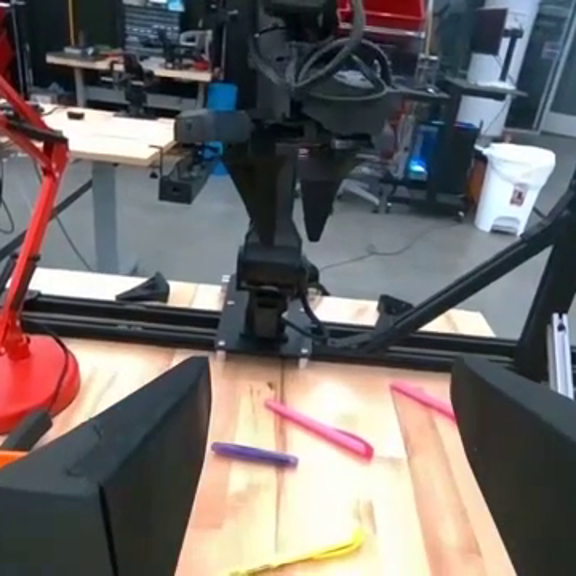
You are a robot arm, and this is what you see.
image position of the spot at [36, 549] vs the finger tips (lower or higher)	lower
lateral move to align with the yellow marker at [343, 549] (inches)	1.4 to the right
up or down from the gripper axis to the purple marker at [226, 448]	down
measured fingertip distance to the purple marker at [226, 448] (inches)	17.6
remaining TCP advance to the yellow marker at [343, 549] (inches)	9.7
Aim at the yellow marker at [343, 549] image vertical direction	down
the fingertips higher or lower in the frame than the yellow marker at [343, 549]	higher
